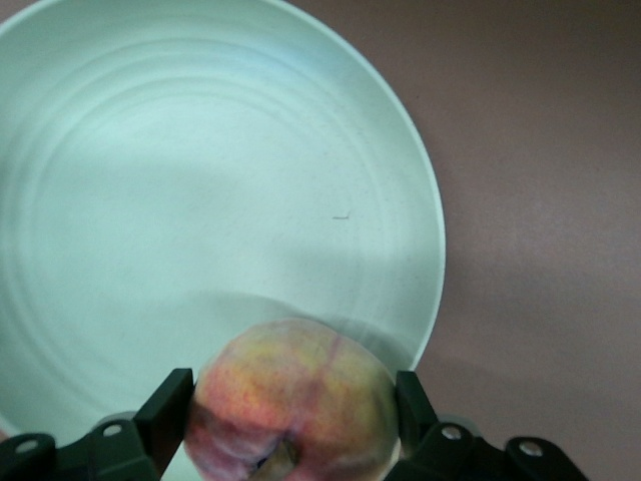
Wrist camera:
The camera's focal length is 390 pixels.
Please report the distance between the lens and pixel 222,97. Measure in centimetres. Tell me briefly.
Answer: The camera sees pixel 222,97 at a depth of 18.5 cm.
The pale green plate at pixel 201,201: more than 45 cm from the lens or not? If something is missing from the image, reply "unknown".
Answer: No.
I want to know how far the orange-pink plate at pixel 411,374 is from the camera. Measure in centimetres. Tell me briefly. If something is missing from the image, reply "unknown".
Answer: unknown
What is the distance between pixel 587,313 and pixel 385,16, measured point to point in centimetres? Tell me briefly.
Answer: Between pixel 587,313 and pixel 385,16, the distance is 17.7 cm.
